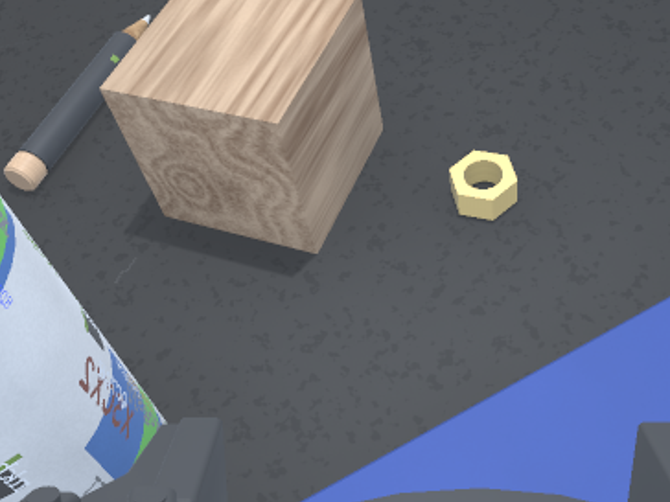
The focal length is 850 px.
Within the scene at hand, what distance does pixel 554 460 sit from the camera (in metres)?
0.179

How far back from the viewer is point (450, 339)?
9.68 inches

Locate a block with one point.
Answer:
[251, 105]

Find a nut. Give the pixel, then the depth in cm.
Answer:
(483, 173), 27.7 cm

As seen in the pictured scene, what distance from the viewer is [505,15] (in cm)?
32.9

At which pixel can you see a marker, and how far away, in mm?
(70, 113), 318 mm

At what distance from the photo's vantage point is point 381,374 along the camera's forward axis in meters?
0.243

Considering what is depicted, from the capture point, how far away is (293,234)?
0.269 metres

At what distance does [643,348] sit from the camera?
0.626 ft
